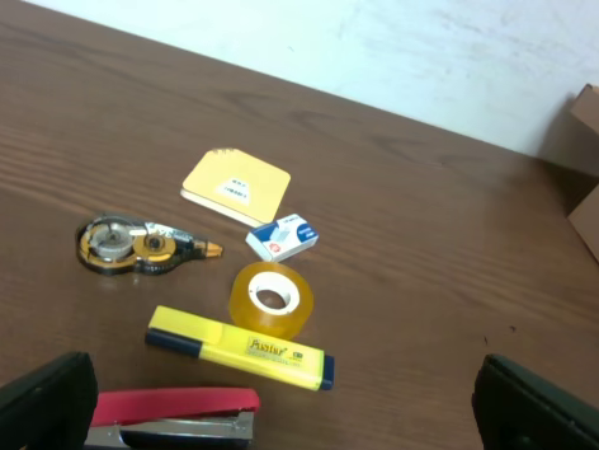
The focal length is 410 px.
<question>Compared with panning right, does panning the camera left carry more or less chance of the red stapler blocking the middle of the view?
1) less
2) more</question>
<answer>2) more</answer>
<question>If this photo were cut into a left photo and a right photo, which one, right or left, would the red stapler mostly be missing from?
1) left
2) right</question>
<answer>2) right</answer>
